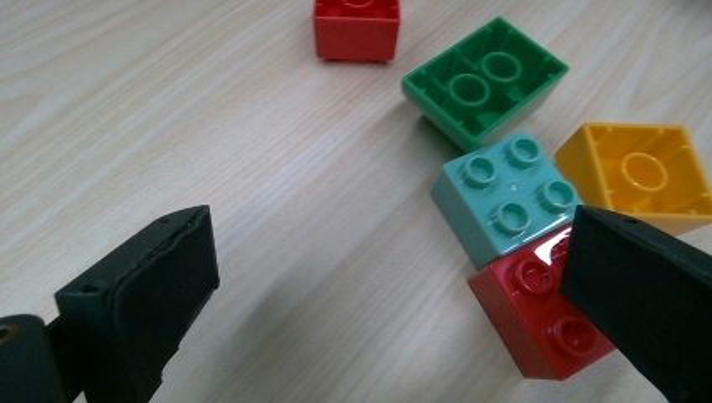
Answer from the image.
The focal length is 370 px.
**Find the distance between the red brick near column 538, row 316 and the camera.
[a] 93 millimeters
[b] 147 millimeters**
[a] 93 millimeters

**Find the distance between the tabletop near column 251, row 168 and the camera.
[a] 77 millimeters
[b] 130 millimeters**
[b] 130 millimeters

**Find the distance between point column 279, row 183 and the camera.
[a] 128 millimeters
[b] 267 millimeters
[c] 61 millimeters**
[a] 128 millimeters

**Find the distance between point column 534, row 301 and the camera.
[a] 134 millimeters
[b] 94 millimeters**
[b] 94 millimeters

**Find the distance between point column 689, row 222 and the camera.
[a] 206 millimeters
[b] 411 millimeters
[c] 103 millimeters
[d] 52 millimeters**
[c] 103 millimeters

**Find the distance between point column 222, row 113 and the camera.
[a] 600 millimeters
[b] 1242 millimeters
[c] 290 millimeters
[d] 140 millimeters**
[d] 140 millimeters

